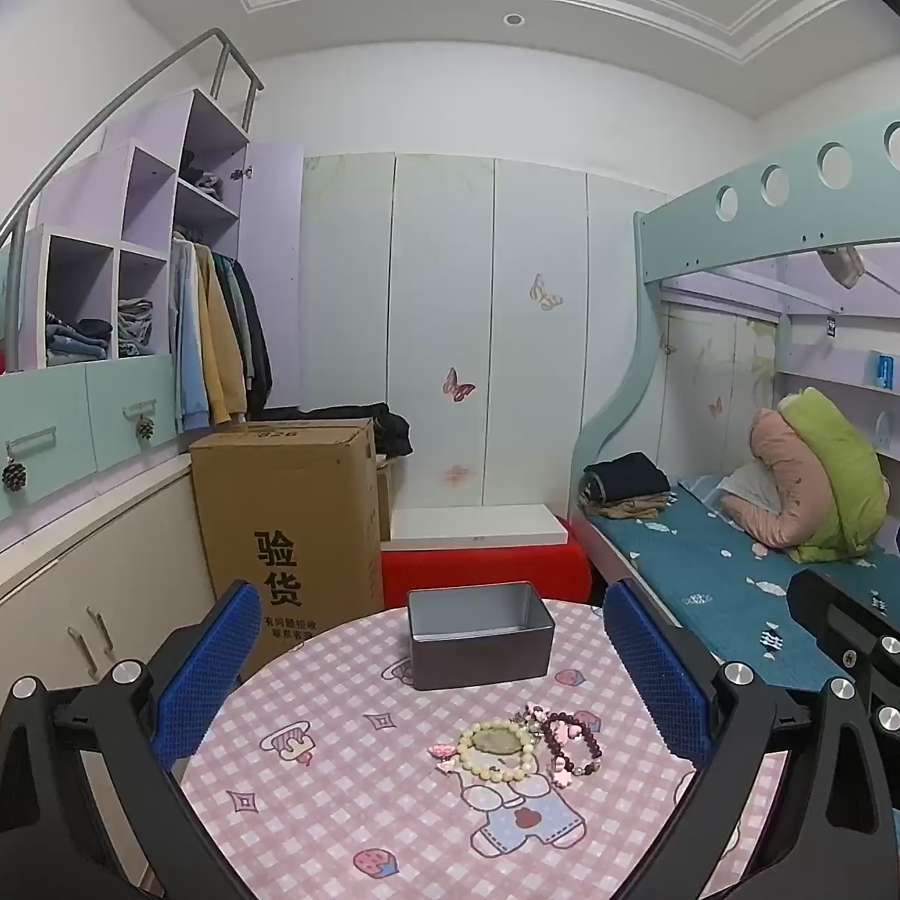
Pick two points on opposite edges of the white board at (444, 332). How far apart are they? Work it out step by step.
Actual size ≈ 39.6 cm
Edge pixels: (387, 330), (488, 334)
Apparent size = √((488 − 387)² + (334 − 330)²) = 101 px
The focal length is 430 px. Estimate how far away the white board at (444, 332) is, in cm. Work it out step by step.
Depth = focal length × actual size ÷ apparent size = 430 × 39.6 ÷ 101 = 168.6 cm
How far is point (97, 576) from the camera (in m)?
0.605
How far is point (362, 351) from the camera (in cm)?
162.5
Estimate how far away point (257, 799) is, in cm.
24.7
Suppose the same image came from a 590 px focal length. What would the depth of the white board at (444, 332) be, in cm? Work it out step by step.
Depth = focal length × actual size ÷ apparent size = 590 × 39.6 ÷ 101 = 231.3 cm
